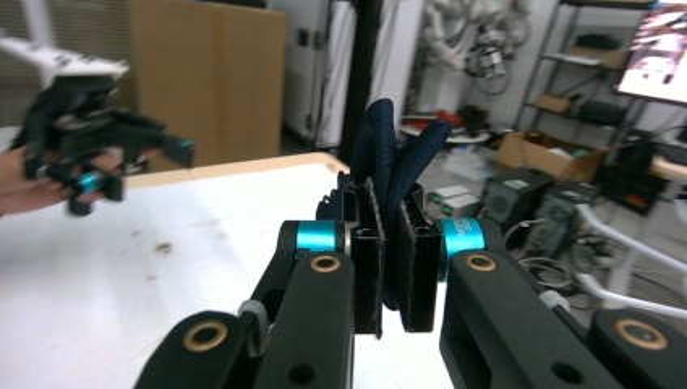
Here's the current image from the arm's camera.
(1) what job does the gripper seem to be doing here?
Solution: picking up or holding dark cloth
(2) What is the distance between the camera and the surface at (345, 161)? [cm] Digits only.
Solution: 160
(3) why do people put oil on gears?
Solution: oil cuts down friction and wear so the gears turn smoothly.
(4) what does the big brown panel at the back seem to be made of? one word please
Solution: cardboard
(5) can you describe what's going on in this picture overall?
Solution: a black gripper with teal bands is holding something dark blue and soft-looking above a white table. on the left, a hand is next to another black gripper-like device. the background is a cluttered room with a big brown panel, shelves, a robot arm, a screen and boxes on the floor.
